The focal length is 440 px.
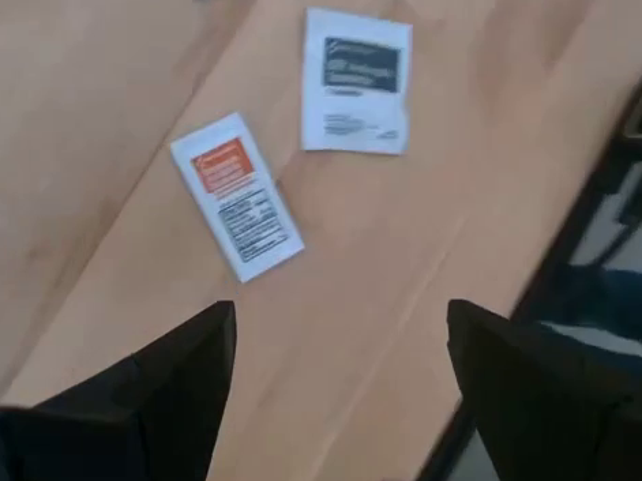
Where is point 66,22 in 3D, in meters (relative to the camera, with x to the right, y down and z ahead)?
(-0.090, -0.077, 0.152)

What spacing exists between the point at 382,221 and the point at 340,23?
0.088m

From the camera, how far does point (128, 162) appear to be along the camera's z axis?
16.5cm

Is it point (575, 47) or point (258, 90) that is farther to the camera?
point (575, 47)

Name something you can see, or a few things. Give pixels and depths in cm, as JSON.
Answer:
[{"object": "orange-printed packet", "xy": [236, 195], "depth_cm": 18.1}, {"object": "dark-printed packet", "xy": [356, 98], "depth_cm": 19.3}]

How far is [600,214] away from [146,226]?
9.37 inches

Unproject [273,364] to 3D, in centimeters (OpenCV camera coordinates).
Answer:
(-2.2, 5.6, 19.7)

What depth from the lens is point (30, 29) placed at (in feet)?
0.488

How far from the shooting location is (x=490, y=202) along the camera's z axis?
230 millimetres

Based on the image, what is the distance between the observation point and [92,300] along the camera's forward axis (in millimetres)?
167

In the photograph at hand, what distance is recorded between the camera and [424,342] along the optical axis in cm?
22.6

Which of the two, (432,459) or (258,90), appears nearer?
(258,90)

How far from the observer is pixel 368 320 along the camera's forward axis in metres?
0.212

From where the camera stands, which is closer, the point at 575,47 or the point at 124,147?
the point at 124,147

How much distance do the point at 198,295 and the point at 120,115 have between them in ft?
0.249

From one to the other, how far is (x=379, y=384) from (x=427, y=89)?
14.4 centimetres

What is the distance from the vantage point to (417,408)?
23.0 centimetres

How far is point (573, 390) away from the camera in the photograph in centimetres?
6.5
